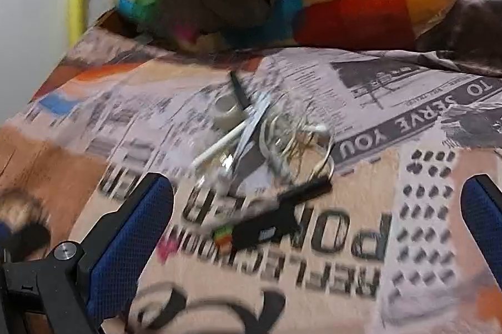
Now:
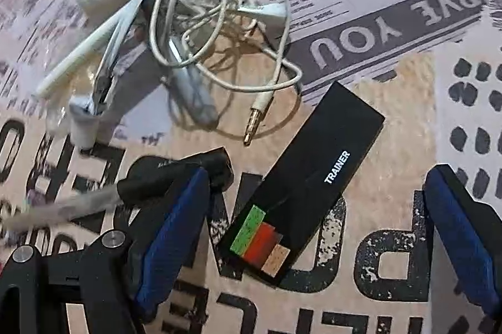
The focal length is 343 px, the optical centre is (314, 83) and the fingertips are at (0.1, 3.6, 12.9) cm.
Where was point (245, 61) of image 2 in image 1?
[307, 153]
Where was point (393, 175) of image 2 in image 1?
[373, 205]
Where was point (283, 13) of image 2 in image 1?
[326, 129]
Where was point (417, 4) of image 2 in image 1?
[398, 119]
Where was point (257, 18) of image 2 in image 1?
[313, 132]
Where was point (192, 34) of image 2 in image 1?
[281, 141]
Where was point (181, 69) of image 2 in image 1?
[275, 157]
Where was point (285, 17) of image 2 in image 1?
[327, 131]
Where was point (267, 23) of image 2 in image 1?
[318, 134]
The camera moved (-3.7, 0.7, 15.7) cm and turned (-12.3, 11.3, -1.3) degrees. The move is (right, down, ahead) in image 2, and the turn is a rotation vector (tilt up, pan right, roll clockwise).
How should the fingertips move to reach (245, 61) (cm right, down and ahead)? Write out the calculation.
Same point in image 1: (307, 153)
Lens distortion: too large to triangulate
Estimated depth ~ 15.4 cm
Right of the camera = (x - centre x) * depth / focal length = (245 - 314) * 15.4 / 343 = -3.1 cm
Down from the camera = (y - centre y) * depth / focal length = (61 - 83) * 15.4 / 343 = -1.0 cm
Offset = (right, down, depth) - fingertips = (-3.1, -1.0, 15.4) - (0.1, 3.6, 12.9) = (-3.2, -4.6, 2.5) cm
Between the fingers? no
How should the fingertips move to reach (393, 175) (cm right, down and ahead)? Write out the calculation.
Same point in image 1: (373, 205)
Lens distortion: small
Without the rotation = (373, 205) rotated by (12.3, -11.3, 1.3) degrees = (302, 126)
Parallax in x = 302 - 393 = -91 px
Pixels from centre = 302 - 314 = -12 px
Depth = (focal length * move right - pixels from centre * move ahead) / parallax = (343 * (-3.7) - (-12) * 15.7) / (-91) = (-1269.1 - (-188.4)) / (-91) = -1080.7 / (-91) = 11.9 cm
Right of the camera ~ 2.9 cm
Down from the camera ~ 3.4 cm
Offset = (right, down, depth) - fingertips = (2.9, 3.4, 11.9) - (0.1, 3.6, 12.9) = (2.8, -0.2, -1.0) cm
Between the fingers? maybe
